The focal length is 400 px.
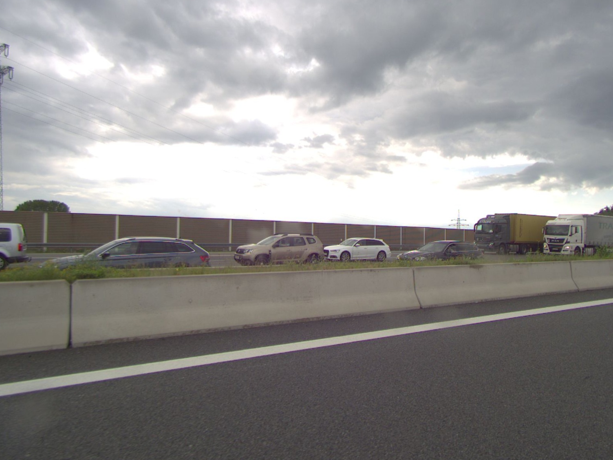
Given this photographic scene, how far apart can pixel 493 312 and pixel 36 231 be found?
17223 millimetres

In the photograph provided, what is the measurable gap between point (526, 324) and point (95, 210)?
109ft

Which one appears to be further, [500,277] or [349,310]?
[500,277]

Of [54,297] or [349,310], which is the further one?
[349,310]

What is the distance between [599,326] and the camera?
21.8 feet

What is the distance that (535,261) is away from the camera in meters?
10.5

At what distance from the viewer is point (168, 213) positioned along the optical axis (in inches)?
1395

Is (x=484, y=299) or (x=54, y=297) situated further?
(x=484, y=299)

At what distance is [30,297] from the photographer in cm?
483

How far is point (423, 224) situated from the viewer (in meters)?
57.0

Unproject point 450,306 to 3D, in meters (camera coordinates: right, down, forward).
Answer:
(2.84, 1.45, 7.96)

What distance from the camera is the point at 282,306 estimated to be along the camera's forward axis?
21.3 feet

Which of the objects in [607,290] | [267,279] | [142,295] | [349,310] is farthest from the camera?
[607,290]

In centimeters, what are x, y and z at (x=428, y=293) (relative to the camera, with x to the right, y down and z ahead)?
(250, 125, 820)

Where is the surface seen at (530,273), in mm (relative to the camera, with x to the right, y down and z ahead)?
(5749, 1080, 10296)

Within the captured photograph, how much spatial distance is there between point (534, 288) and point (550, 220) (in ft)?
112

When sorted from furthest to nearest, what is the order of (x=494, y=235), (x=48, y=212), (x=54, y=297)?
(x=494, y=235) → (x=48, y=212) → (x=54, y=297)

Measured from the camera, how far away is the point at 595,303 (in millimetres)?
8770

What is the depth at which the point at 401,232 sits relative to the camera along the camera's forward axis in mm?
54079

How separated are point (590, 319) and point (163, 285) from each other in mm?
7202

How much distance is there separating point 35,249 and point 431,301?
52.4 feet

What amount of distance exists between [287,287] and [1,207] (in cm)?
3175

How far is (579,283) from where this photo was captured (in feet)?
36.9
